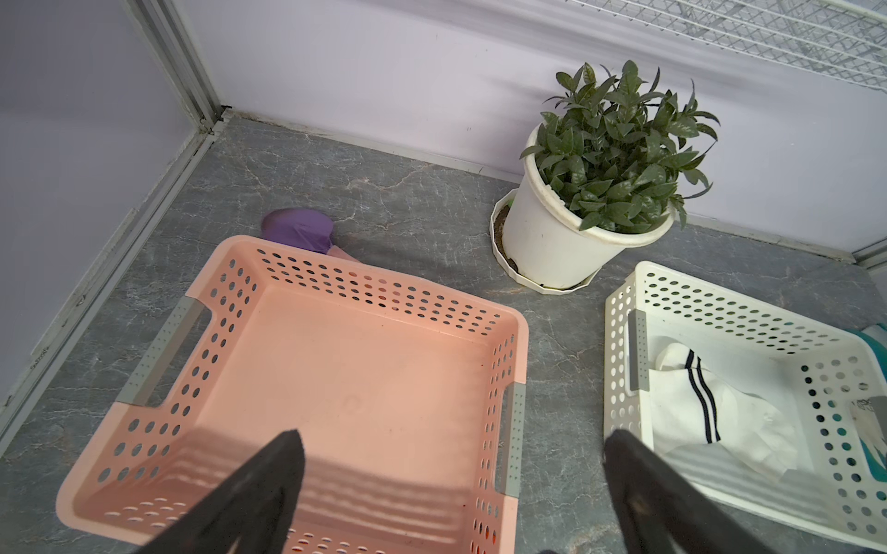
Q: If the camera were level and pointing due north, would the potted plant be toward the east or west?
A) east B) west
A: A) east
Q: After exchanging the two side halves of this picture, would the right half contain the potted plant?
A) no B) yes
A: A) no
